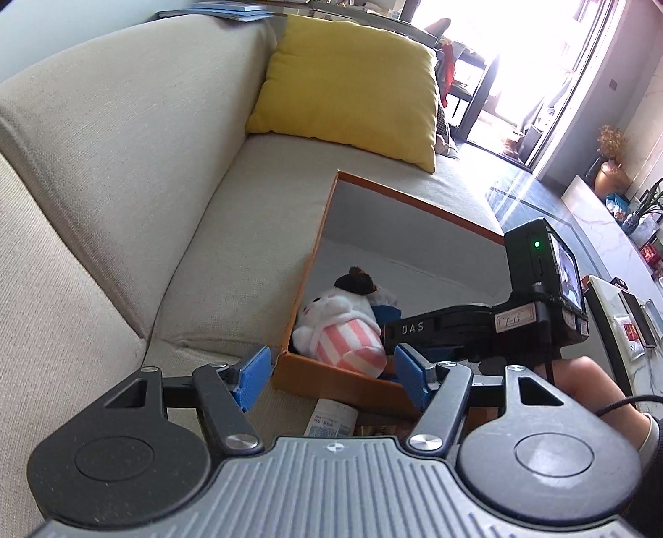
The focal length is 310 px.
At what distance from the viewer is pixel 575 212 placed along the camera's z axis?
206.6 centimetres

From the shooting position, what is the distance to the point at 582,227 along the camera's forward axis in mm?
1977

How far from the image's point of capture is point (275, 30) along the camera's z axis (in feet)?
2.397

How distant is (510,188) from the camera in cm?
202.8

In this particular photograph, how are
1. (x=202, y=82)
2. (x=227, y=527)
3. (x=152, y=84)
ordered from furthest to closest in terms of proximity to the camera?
(x=202, y=82)
(x=152, y=84)
(x=227, y=527)

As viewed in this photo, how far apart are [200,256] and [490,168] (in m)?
2.400

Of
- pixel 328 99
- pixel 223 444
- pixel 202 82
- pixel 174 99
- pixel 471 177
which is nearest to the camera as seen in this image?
pixel 223 444

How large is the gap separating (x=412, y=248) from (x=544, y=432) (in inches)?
14.47

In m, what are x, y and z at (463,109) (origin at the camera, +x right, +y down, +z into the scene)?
(1.036, -1.269, 2.089)

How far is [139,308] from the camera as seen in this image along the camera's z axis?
313 millimetres

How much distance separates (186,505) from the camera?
0.126 feet

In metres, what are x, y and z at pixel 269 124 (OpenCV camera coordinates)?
(-0.140, -0.324, 0.642)

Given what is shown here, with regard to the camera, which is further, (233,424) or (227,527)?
(233,424)

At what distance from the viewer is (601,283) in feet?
2.274

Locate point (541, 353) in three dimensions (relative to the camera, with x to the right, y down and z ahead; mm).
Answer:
(136, 54, 164)

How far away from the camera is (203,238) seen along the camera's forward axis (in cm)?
43.4

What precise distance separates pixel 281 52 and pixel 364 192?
1.978 feet

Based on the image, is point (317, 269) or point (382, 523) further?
point (317, 269)

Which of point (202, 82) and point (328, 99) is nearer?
point (202, 82)

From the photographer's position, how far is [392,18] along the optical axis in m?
0.817

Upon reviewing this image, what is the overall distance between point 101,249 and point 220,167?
0.325 m

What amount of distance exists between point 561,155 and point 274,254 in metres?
2.906

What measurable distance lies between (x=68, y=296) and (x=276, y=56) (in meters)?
0.752
